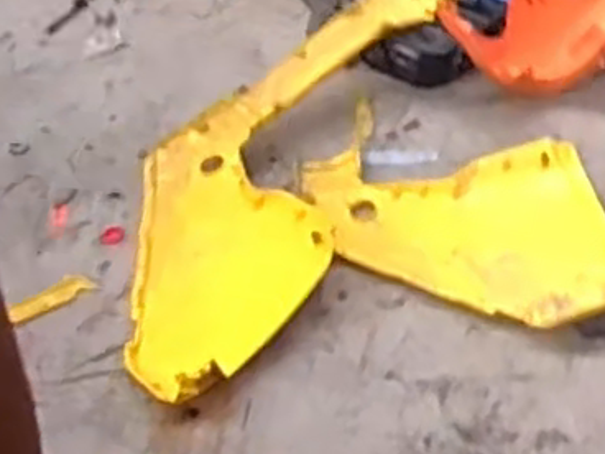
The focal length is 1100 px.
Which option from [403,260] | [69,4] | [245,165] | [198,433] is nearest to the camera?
[198,433]

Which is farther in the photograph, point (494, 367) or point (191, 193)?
point (191, 193)

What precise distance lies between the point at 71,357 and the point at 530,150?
0.71m

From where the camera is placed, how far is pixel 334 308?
1.50m

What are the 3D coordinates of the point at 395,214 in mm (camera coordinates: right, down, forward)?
(137, -19, 1609)

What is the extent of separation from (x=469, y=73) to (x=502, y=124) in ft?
0.43

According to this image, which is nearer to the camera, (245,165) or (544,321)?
(544,321)

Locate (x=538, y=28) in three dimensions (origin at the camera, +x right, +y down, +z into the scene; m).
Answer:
(0.410, -0.344, 1.863)

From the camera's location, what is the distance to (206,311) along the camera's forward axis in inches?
58.38

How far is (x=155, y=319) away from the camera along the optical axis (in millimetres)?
1493

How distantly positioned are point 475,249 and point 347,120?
16.62 inches

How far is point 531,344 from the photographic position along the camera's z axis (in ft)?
4.68

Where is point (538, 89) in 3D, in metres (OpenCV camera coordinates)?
(0.395, -0.230, 1.800)

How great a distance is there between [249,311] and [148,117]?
0.62 meters

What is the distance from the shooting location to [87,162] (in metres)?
1.82

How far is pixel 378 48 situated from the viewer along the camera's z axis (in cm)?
187.7

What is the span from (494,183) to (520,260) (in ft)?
0.49

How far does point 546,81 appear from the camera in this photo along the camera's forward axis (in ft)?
5.90

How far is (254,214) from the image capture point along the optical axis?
157.7 centimetres

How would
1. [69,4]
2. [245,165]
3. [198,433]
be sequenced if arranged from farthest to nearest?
[69,4]
[245,165]
[198,433]

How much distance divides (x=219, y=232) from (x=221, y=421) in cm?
29.0

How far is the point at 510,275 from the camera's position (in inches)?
58.41
